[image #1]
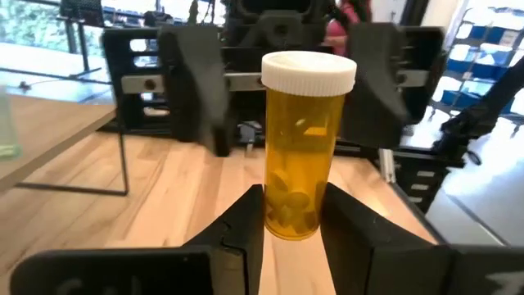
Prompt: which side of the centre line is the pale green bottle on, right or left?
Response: left

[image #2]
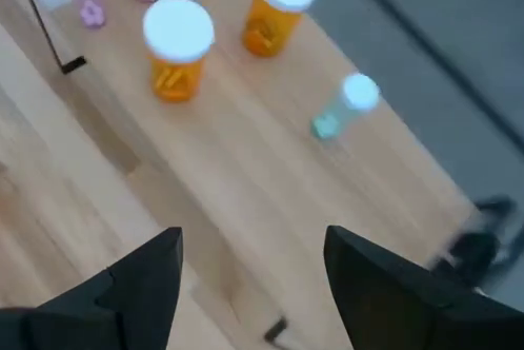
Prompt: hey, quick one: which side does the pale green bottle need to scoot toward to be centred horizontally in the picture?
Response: left

